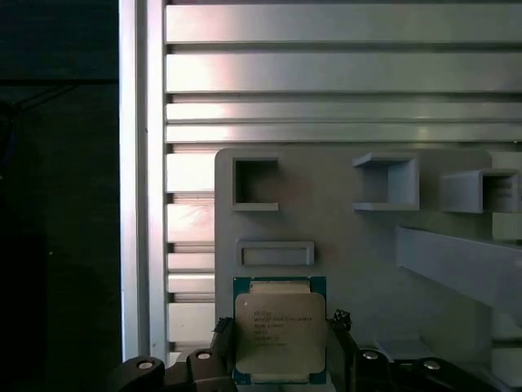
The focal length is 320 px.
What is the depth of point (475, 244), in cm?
16.2
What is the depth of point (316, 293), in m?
0.156
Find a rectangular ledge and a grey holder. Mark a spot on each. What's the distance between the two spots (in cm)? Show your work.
Rectangular ledge: at (283, 253), depth ≈ 24.0 cm
Grey holder: at (486, 189), depth ≈ 23.5 cm
Difference across the image ≈ 15.7 cm
Depth difference = 24.0 − 23.5 = 0.5 cm
Distance = √(difference across the image² + depth difference²) = √(15.7² + 0.5²) = 15.7 cm
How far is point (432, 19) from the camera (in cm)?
25.5
